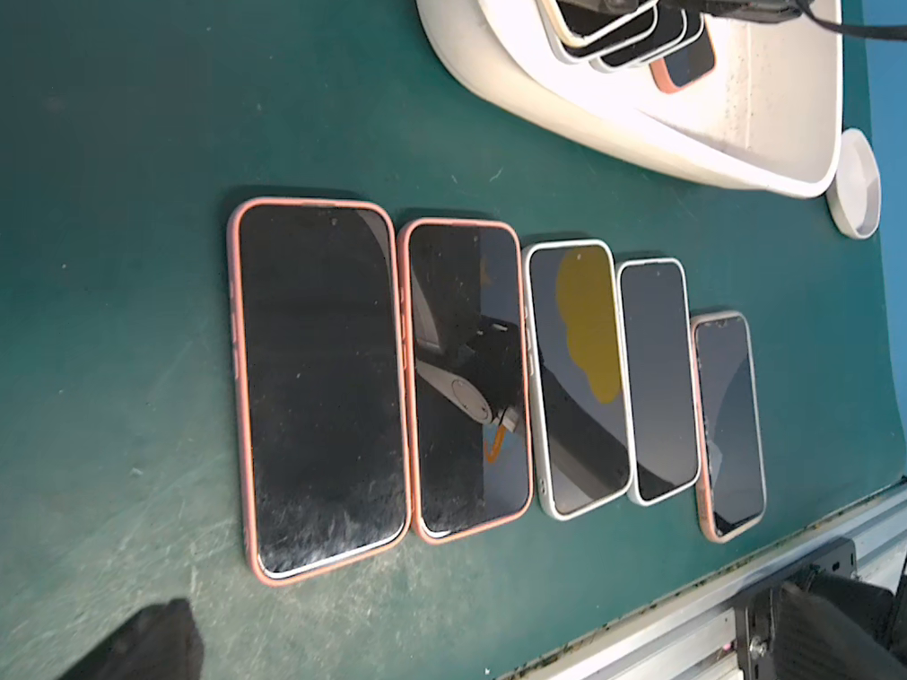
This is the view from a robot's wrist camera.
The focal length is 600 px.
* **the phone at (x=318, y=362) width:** 7 centimetres
